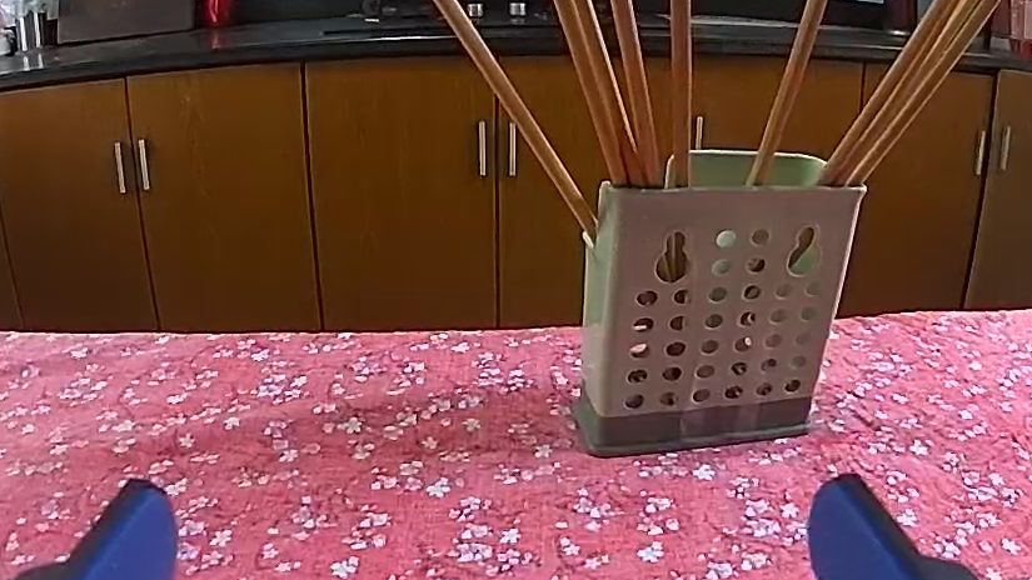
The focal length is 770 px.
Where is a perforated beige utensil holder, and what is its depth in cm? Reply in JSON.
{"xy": [712, 285], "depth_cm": 35.2}
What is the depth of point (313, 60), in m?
1.416
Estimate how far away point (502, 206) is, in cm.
154.9
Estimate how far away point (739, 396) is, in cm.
38.3
